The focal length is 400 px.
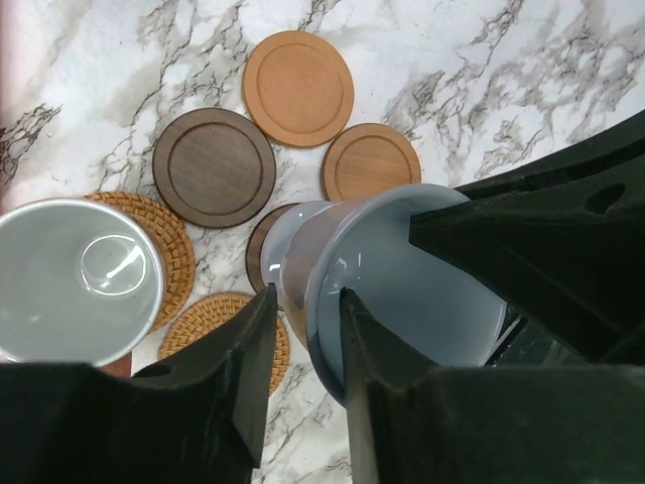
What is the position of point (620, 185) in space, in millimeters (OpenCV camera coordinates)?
(69, -14, 91)

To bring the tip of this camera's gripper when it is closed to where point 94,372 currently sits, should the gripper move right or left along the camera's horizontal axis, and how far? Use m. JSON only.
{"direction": "left", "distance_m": 0.018}

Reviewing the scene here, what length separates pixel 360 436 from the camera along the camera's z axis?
89 millimetres

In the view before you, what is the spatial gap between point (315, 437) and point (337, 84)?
29.6cm

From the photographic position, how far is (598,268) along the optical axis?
0.378ft

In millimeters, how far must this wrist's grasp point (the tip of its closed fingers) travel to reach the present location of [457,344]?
68

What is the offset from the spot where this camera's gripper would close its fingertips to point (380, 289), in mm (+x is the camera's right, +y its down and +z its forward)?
(32, 1, 35)

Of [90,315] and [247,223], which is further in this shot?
[247,223]

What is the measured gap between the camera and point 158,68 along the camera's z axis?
285 millimetres

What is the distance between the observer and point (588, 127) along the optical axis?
40.5 centimetres

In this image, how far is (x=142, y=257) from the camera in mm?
278

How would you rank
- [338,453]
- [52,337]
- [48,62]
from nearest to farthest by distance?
[52,337], [48,62], [338,453]

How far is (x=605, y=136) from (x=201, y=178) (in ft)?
0.824

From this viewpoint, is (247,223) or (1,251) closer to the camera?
(1,251)

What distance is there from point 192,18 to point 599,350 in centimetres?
32.1

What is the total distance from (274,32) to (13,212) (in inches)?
8.92

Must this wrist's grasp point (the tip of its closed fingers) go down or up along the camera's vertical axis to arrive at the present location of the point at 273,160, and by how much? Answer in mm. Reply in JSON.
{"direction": "up", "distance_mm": 85}

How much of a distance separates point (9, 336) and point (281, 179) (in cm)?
20.0

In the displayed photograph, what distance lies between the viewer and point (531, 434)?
3.1 centimetres

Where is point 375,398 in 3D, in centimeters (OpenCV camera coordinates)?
(0.8, 2.3, 6.1)

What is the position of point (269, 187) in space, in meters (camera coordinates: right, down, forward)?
(-0.043, -0.046, 0.306)

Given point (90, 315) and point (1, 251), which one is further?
point (90, 315)

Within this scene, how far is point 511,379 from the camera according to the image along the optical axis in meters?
0.033

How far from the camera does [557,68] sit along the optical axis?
0.390 m

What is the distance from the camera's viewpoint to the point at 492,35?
0.365 m

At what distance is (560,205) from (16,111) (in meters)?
0.323

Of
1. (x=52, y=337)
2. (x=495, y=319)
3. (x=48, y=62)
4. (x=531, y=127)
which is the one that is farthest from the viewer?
(x=531, y=127)
